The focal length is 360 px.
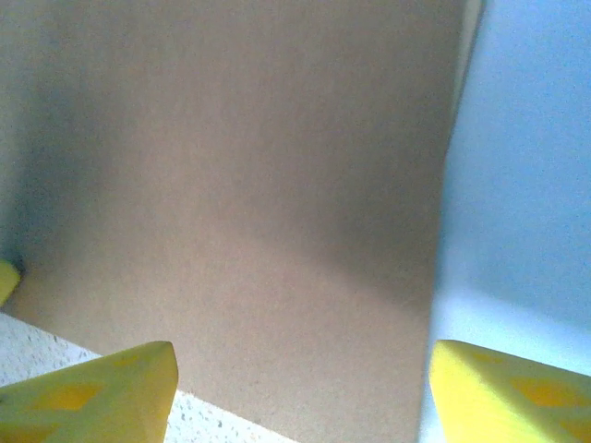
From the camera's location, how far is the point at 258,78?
0.490ft

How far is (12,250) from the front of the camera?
0.791 feet

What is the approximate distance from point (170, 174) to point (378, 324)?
12.1 cm

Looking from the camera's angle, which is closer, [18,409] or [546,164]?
[18,409]

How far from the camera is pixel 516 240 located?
115 millimetres

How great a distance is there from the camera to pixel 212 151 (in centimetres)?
16.8

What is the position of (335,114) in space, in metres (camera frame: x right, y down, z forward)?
(0.015, -0.044, 0.142)

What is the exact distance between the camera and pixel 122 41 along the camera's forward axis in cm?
18.7

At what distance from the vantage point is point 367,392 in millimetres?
149

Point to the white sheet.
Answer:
[526, 166]

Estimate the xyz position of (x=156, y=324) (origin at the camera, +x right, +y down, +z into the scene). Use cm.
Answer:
(-7.7, 5.4, 19.6)

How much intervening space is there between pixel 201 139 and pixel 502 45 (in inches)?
4.92

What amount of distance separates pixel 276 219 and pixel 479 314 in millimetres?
86

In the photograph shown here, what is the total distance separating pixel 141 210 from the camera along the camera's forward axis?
0.191 meters

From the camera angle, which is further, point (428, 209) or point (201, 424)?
point (201, 424)

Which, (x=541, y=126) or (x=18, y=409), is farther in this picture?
(x=541, y=126)

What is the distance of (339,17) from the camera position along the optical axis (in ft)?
0.456

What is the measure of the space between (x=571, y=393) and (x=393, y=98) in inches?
4.07
